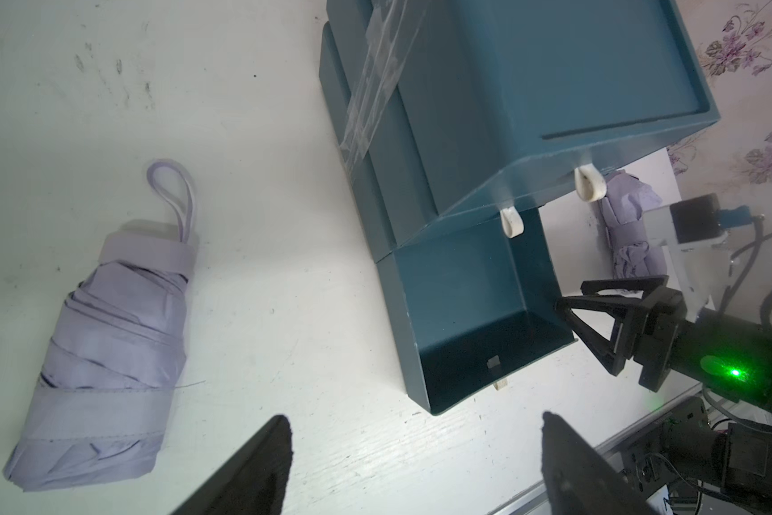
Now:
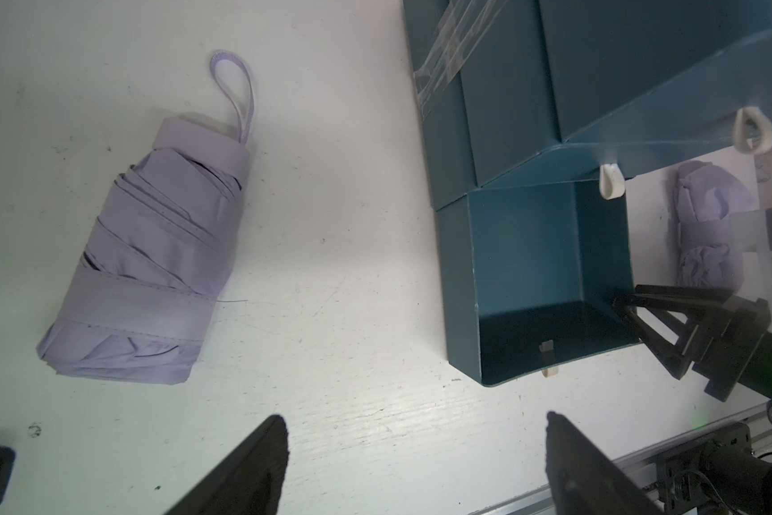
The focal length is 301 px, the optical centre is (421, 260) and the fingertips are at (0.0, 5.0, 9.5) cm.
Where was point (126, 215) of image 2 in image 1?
[78, 332]
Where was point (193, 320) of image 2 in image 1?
[152, 413]
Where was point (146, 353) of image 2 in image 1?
[109, 454]
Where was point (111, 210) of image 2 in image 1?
[63, 331]
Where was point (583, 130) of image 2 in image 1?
[454, 207]
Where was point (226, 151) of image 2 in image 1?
[169, 252]
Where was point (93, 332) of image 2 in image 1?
[55, 446]
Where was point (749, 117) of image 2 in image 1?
[583, 174]
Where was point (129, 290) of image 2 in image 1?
[88, 399]
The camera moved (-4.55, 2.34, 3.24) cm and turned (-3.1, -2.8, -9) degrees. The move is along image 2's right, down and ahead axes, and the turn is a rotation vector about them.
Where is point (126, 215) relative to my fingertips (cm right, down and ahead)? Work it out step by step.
In image 1: (78, 332)
Lens distortion: small, but non-square pixels can throw off triangulation
Depth ≈ 18.0 cm
Right of the camera ≈ -17.7 cm
Down from the camera ≈ -2.5 cm
Offset = (right, down, depth) − fingertips = (-17.7, -2.5, 18.0) − (0.0, 5.0, 9.5) = (-17.7, -7.5, 8.5) cm
Between the fingers? no
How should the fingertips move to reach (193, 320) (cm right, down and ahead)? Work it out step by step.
In image 1: (152, 413)
Lens distortion: small
Without the rotation = (152, 413) rotated by (3.1, 2.8, 9) degrees = (165, 348)
Disparity in x = 165 − 193 = -28 px
Pixels from centre = 165 − 421 = -256 px
Depth = (focal length × move right − pixels from centre × move ahead) ÷ disparity = (301 × (-4.55) − (-256) × 3.24) ÷ (-28) = (-1369.55 − (-829.44)) ÷ (-28) = -540.11 ÷ (-28) = 19.3 cm
Right of the camera ≈ -14.7 cm
Down from the camera ≈ 3.6 cm
Offset = (right, down, depth) − fingertips = (-14.7, 3.6, 19.3) − (0.0, 5.0, 9.5) = (-14.7, -1.4, 9.8) cm
Between the fingers? no
